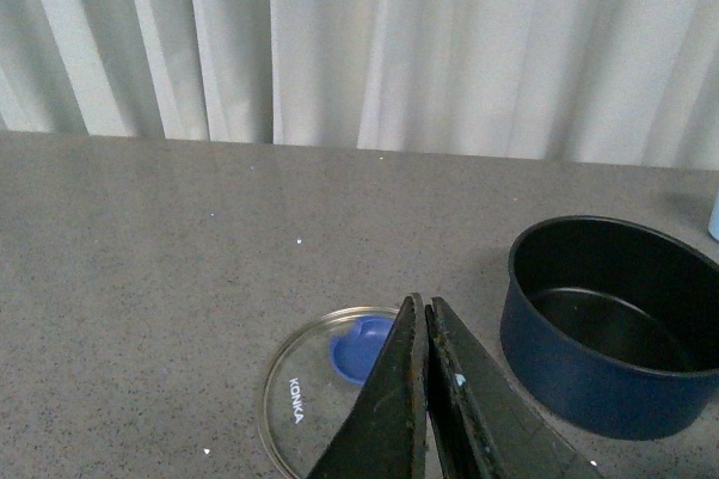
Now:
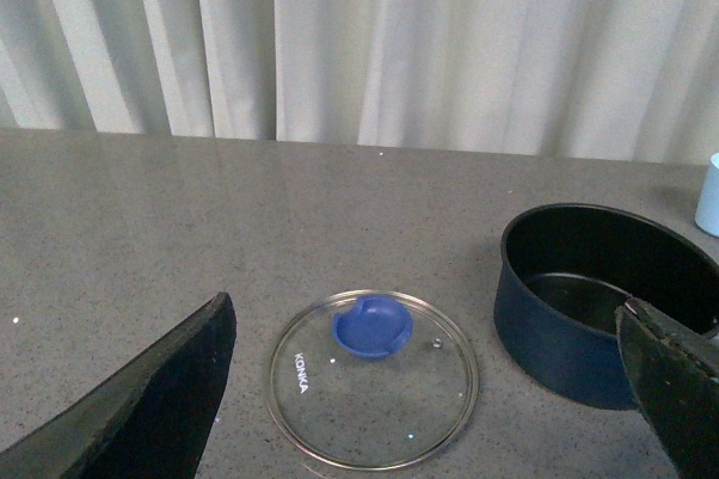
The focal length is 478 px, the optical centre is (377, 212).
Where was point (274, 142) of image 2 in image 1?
[270, 146]
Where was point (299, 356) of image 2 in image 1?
[294, 381]
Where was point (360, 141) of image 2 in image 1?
[359, 145]
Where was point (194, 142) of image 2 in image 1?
[188, 146]
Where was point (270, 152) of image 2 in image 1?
[266, 156]
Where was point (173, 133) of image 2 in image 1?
[167, 136]
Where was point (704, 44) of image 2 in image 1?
[717, 45]
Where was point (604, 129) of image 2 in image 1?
[612, 133]
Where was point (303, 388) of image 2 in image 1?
[299, 418]
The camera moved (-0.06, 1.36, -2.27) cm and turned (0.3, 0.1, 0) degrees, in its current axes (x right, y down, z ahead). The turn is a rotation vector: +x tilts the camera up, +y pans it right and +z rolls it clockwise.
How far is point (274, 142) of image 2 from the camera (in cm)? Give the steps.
In image 1: (270, 146)
Lens distortion: small
With the camera's turn undone = (270, 146) rotated by (-0.3, -0.1, 0) degrees = (269, 149)
Parallax in y = 149 - 142 = 7 px, too small to triangulate
Estimated depth ~ 76.1 cm
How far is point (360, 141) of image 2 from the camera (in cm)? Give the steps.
In image 1: (359, 145)
Lens distortion: small
With the camera's turn undone = (359, 145) rotated by (-0.3, -0.1, 0) degrees = (358, 148)
Parallax in y = 148 - 141 = 7 px, too small to triangulate
Estimated depth ~ 74.7 cm
